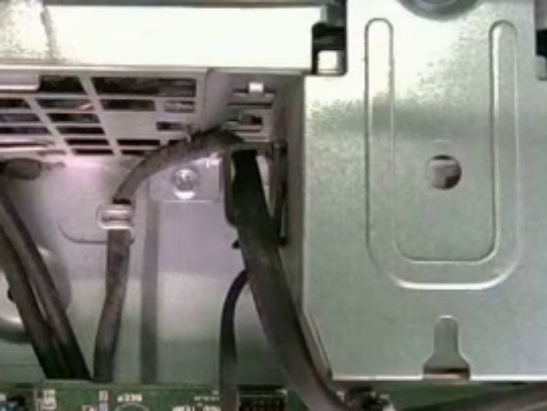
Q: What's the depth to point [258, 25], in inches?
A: Depth: 5.6 inches.
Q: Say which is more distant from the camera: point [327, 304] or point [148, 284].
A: Point [148, 284] sits farther back.
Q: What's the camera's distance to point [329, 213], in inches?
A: Somewhere near 5.4 inches.
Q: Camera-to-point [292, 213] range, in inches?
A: 5.8 inches or so.
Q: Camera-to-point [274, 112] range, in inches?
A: Maybe 6.4 inches.
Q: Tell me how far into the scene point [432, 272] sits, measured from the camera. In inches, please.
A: Close to 5.4 inches.
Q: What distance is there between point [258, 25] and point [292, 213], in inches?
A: About 1.3 inches.
